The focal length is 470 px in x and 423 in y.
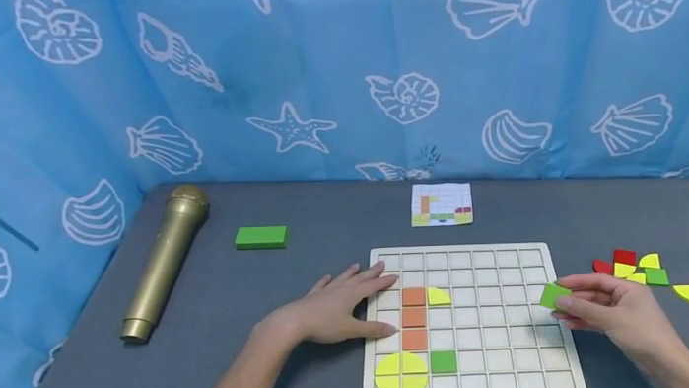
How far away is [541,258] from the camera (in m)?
0.535

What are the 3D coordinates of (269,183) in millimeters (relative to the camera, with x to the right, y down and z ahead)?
(-109, -15, 746)

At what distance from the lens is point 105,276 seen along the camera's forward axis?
2.085ft

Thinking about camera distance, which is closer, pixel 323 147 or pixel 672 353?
pixel 672 353

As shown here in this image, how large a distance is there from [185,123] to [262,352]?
382mm

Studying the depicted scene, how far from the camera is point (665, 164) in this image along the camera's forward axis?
59.2cm

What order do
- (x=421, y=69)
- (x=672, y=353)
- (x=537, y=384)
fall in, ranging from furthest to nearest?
1. (x=421, y=69)
2. (x=537, y=384)
3. (x=672, y=353)

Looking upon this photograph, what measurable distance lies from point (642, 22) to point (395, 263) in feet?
1.309

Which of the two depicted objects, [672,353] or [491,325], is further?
[491,325]

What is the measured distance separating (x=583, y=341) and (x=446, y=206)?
0.267 meters

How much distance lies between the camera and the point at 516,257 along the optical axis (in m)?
0.543

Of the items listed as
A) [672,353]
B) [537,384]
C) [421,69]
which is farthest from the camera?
[421,69]

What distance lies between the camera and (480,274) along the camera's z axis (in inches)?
21.03

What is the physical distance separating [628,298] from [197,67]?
0.541 meters

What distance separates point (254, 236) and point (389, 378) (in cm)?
27.3

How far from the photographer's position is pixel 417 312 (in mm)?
508

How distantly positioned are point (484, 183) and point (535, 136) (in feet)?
0.342

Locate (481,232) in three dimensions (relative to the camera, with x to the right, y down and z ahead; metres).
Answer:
(0.175, 0.054, 0.585)

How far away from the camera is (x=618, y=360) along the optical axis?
0.420 metres

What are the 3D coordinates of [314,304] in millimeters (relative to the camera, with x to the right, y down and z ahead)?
(-29, 118, 454)

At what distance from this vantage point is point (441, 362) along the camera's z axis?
0.458 meters

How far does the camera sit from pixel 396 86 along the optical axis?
572mm

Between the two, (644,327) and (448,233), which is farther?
(448,233)
